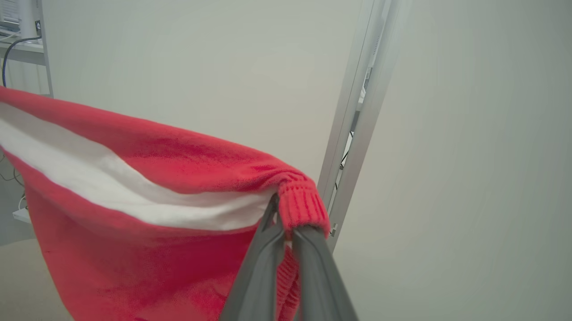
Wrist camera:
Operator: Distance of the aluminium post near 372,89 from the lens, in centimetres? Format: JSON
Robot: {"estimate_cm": 41.7}
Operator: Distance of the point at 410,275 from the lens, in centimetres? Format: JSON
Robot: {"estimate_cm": 46.4}
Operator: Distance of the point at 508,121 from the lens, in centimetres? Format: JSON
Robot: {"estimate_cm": 34.6}
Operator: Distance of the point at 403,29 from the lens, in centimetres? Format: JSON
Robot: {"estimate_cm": 37.5}
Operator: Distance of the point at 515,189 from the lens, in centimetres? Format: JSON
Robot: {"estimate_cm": 36.0}
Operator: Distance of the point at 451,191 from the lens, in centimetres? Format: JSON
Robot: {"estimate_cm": 40.1}
